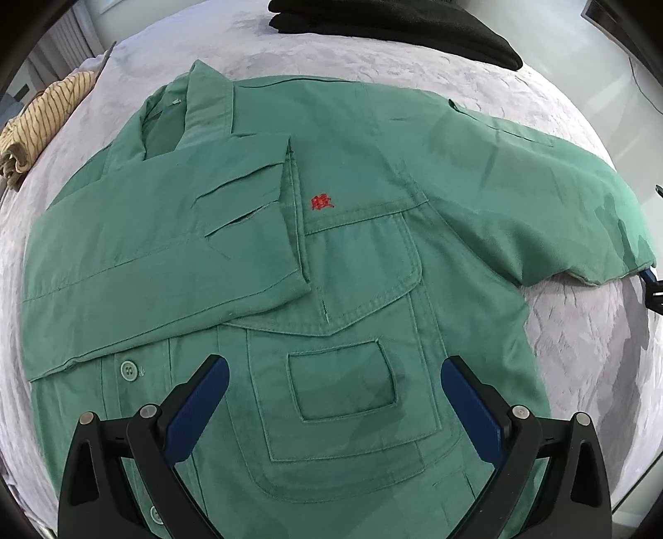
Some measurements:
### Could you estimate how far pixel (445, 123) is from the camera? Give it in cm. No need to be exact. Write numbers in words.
eighteen centimetres

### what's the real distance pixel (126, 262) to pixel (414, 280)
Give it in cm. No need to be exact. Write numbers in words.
twenty centimetres

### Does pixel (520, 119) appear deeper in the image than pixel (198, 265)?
yes

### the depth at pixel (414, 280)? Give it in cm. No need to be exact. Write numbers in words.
fifteen centimetres

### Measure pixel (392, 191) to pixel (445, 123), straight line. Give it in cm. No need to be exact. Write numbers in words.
ten centimetres

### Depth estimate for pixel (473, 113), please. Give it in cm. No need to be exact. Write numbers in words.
nineteen centimetres

